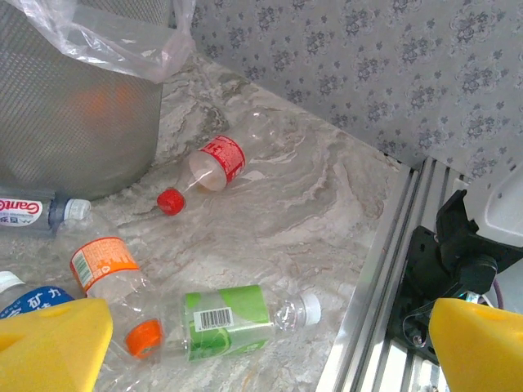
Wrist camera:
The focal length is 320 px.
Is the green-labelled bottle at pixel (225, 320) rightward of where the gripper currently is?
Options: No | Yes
No

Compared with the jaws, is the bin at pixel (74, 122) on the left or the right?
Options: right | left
left

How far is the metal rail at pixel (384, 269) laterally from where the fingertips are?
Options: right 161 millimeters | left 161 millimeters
right 161 millimeters

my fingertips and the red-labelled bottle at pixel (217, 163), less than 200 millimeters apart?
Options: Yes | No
No

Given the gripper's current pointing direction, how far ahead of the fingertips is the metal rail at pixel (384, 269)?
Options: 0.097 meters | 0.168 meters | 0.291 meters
0.291 meters

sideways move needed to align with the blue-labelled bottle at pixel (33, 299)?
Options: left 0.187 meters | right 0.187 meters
left 0.187 meters

